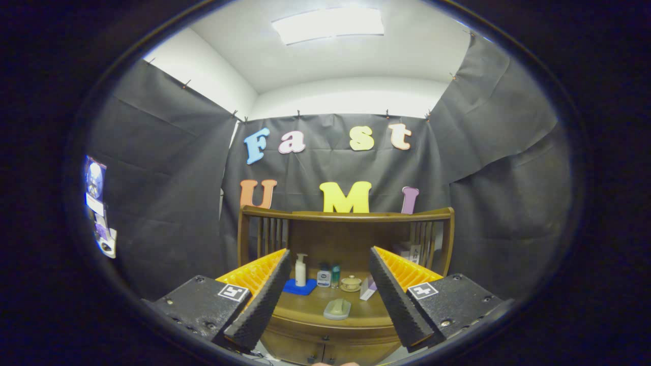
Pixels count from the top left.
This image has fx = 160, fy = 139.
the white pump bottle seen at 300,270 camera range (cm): 58
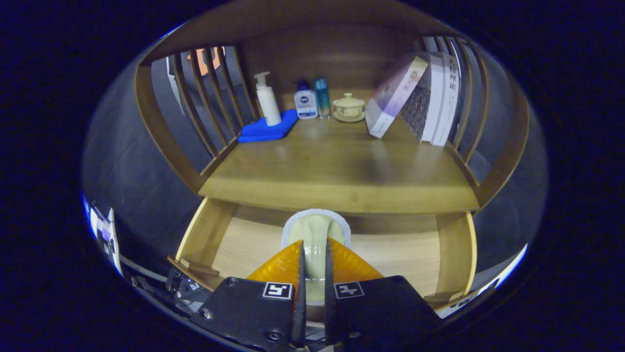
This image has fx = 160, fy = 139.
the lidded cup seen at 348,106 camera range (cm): 34
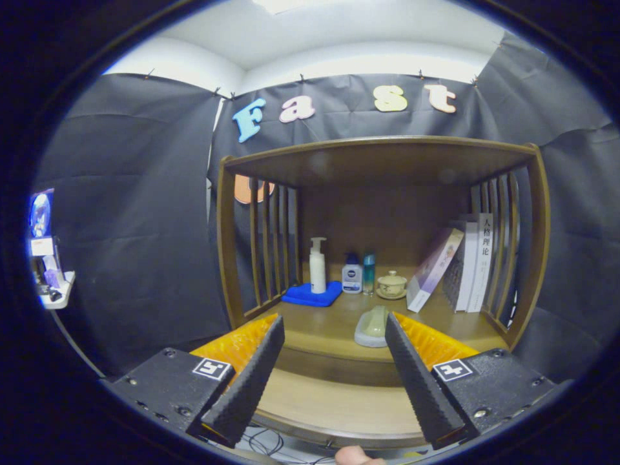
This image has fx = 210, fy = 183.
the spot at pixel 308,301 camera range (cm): 52
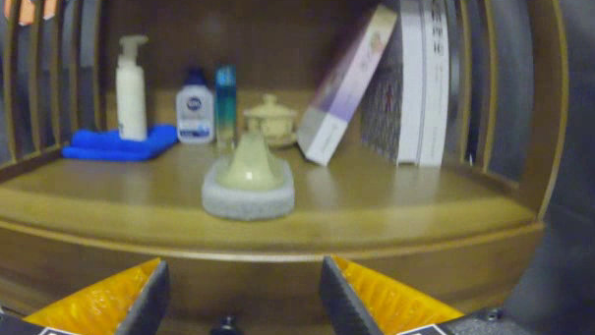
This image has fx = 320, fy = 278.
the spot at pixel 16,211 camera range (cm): 18
